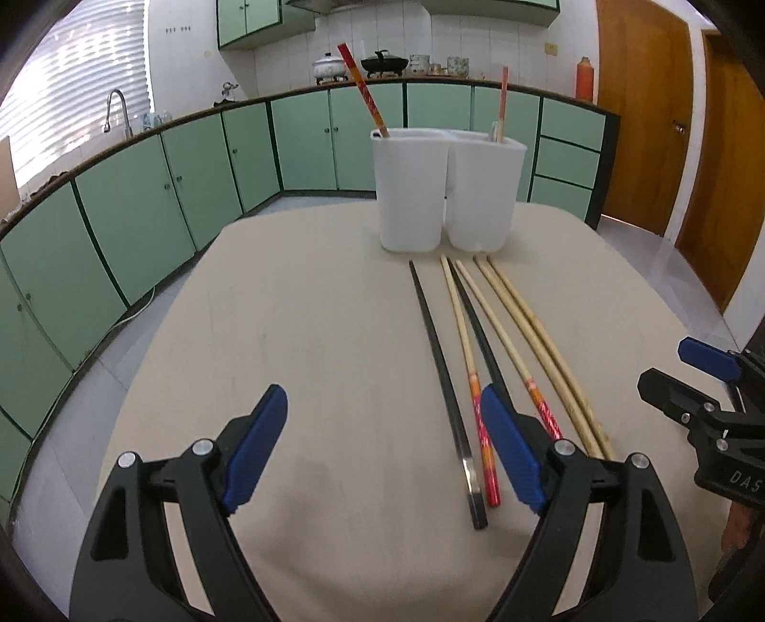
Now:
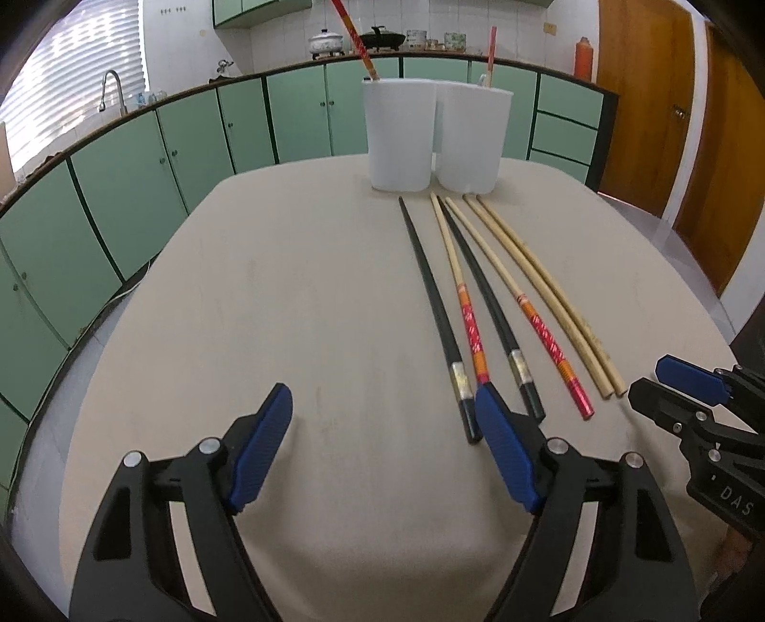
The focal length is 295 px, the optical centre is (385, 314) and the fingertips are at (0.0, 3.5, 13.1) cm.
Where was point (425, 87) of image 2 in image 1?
[437, 145]
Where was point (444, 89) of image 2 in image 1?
[457, 147]
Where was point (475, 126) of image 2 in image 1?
[488, 184]
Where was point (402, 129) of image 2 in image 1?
[415, 189]
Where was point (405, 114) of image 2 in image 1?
[416, 172]
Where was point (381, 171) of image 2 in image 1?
[391, 231]
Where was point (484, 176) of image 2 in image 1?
[494, 234]
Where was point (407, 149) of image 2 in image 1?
[417, 209]
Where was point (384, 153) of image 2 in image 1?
[395, 212]
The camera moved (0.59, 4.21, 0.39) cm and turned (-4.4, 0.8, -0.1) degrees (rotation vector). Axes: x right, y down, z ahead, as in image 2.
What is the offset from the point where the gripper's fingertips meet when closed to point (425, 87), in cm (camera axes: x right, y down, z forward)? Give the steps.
Same point in image 1: (437, 145)
Lens distortion: too large to triangulate
Depth by eye ≈ 20.7 cm
Right of the camera ≈ 3.7 cm
Down from the camera ≈ -20.5 cm
From the fingertips = (right, down, depth) - fingertips = (3.7, -20.5, 20.7) - (0.0, 3.5, 13.1) = (3.7, -24.0, 7.6) cm
Between the fingers? no
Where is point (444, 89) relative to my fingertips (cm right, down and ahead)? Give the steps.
Same point in image 1: (457, 147)
Lens distortion: too large to triangulate
Depth by eye ≈ 20.8 cm
Right of the camera ≈ 5.5 cm
Down from the camera ≈ -20.6 cm
From the fingertips = (right, down, depth) - fingertips = (5.5, -20.6, 20.8) - (0.0, 3.5, 13.1) = (5.5, -24.1, 7.7) cm
Between the fingers? no
